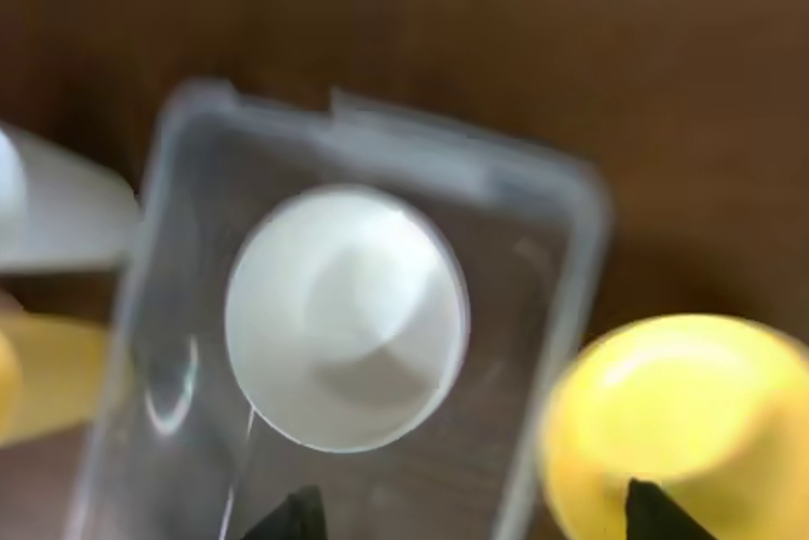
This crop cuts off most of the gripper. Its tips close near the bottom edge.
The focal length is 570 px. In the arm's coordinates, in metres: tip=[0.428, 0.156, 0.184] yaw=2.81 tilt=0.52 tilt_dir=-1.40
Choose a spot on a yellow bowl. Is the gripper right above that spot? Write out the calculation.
Yellow bowl: pixel (700, 407)
Going straight down, the gripper lands at: (562, 394)
Gap right in the image ≈ 0.062 m
Gap up in the image ≈ -0.006 m
Image right, in the arm's axes = (cos(yaw), sin(yaw)) = (cos(2.81), sin(2.81)) = (-0.946, 0.326)
Image up, in the arm's axes = (-sin(yaw), cos(yaw)) = (-0.326, -0.946)
Move = gap right · image right + gap up · image up = 0.062 · (-0.946, 0.326) + (-0.006) · (-0.326, -0.946) = (-0.057, 0.026) m
New position = tip + move = (0.428, 0.156) + (-0.057, 0.026) = (0.371, 0.182) m
Length of the move = √((-0.057)² + 0.026²) = 0.063 m
Lined up (within 0.02 m)? 0.063 ≥ 0.02, so no
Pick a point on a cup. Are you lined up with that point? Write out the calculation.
Cup: pixel (25, 210)
Going straight down, the gripper lands at: (562, 394)
Gap right in the image ≈ -0.267 m
Gap up in the image ≈ 0.089 m
Image right, in the arm's axes = (cos(yaw), sin(yaw)) = (cos(2.81), sin(2.81)) = (-0.946, 0.326)
Image up, in the arm's axes = (-sin(yaw), cos(yaw)) = (-0.326, -0.946)
Move = gap right · image right + gap up · image up = -0.267 · (-0.946, 0.326) + 0.089 · (-0.326, -0.946) = (0.224, -0.171) m
New position = tip + move = (0.428, 0.156) + (0.224, -0.171) = (0.652, -0.015) m
Length of the move = √(0.224² + (-0.171)²) = 0.282 m
Lined up (within 0.02 m)? 0.282 ≥ 0.02, so no
